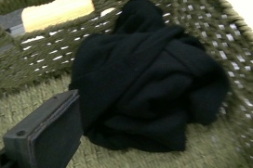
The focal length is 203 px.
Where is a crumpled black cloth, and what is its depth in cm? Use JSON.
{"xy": [148, 90], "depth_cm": 14.2}
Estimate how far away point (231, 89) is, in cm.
17.7
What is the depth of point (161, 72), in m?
0.141
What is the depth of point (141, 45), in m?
0.150
